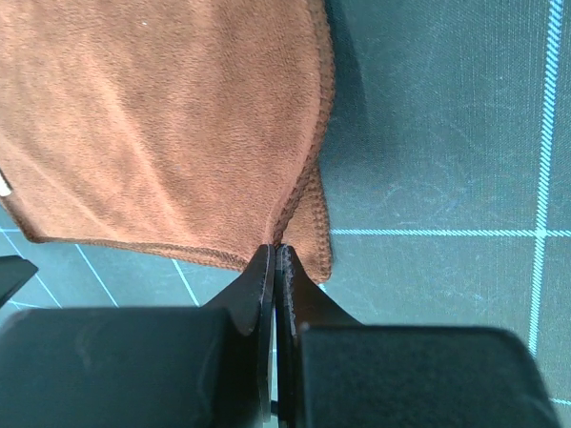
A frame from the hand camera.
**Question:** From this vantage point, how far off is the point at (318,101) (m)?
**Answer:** 0.147 meters

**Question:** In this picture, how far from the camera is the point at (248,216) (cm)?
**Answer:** 20.0 centimeters

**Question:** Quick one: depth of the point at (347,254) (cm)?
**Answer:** 19.7 centimeters

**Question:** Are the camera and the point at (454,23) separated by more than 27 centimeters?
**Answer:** no

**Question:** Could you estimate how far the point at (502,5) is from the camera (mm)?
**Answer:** 114 millimeters

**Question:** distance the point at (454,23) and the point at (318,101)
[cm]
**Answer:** 5.3 centimeters

